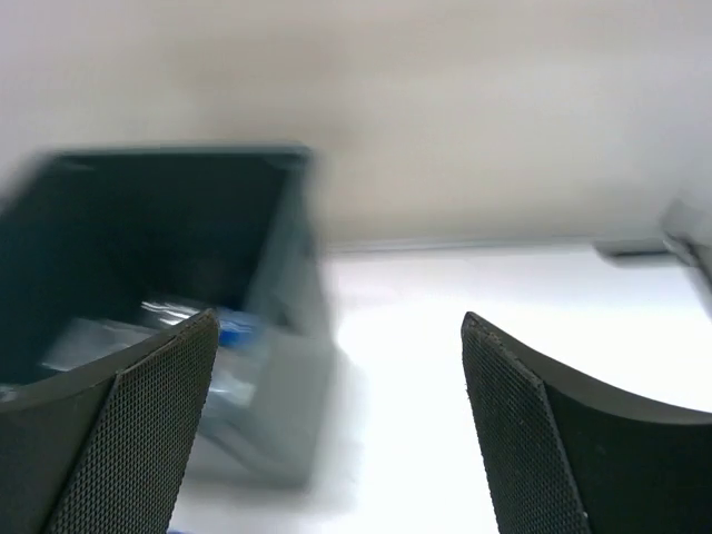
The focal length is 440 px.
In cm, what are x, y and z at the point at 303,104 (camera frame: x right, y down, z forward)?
(-7.1, -22.7, 58.1)

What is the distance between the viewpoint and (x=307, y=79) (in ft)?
1.82

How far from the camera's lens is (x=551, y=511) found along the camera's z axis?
0.263 ft

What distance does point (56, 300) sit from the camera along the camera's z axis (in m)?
0.47

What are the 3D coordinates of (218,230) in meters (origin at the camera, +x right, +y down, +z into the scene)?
(-0.163, -0.051, 0.515)

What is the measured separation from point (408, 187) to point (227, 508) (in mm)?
520

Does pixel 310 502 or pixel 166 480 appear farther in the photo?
pixel 310 502

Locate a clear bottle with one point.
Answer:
(109, 340)

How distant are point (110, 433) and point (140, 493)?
22mm

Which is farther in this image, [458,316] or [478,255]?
[478,255]

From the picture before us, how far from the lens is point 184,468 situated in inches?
4.82

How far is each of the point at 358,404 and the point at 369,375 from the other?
4.6 centimetres

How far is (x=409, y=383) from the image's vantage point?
0.62 metres

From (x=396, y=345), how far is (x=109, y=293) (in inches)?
15.61

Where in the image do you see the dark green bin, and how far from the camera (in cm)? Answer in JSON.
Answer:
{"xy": [279, 278], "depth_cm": 32.3}

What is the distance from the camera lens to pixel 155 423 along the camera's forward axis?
104 mm

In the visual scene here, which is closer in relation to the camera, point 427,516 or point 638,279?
point 427,516

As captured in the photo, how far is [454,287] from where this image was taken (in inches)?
28.00

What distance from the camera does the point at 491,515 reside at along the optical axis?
50.4 centimetres
